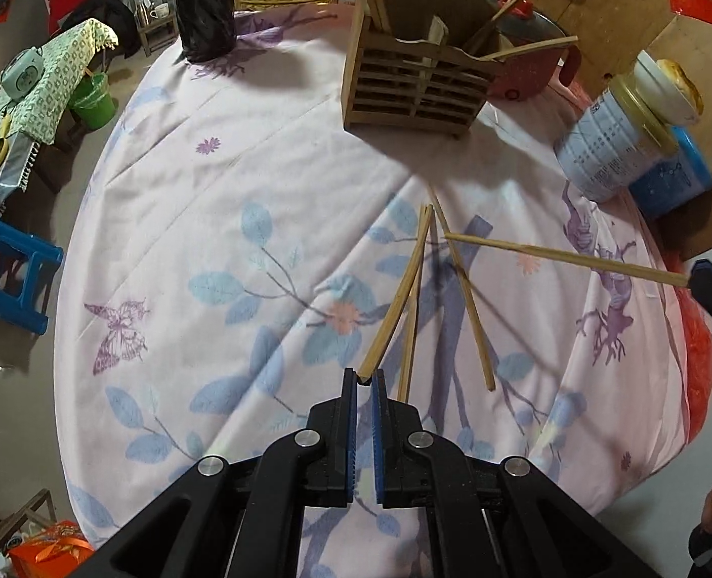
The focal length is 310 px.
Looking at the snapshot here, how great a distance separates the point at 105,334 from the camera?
199 millimetres

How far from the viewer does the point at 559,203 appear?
1.081ft

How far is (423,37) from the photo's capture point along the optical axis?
21.7 centimetres

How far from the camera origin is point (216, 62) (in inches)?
12.14

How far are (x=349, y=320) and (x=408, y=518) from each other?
17.2 cm

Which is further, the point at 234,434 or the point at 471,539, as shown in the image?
the point at 234,434

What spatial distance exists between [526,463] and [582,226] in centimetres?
39.3

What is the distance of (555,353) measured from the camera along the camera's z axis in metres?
0.265

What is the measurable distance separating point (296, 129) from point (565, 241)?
334 mm

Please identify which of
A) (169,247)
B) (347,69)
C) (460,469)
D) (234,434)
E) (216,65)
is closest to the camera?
(460,469)

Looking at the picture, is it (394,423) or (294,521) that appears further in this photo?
(394,423)

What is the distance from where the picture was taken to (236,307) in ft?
0.754

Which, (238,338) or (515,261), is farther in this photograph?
(515,261)

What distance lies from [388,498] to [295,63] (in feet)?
1.443

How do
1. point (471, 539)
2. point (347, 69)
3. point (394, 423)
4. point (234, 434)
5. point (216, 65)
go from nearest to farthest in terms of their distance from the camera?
point (471, 539), point (394, 423), point (234, 434), point (347, 69), point (216, 65)

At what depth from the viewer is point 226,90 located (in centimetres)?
29.5

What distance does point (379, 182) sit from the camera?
28.6 centimetres

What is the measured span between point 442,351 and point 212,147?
0.960ft

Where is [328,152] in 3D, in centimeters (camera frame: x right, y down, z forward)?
(-2.8, -13.5, 28.6)

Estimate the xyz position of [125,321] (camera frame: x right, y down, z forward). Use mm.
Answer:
(-194, 25, 208)

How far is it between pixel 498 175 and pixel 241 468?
0.364 meters

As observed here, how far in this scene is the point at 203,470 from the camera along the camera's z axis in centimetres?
6.1

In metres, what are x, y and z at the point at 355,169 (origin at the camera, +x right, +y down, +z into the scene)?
(-0.001, -0.115, 0.285)
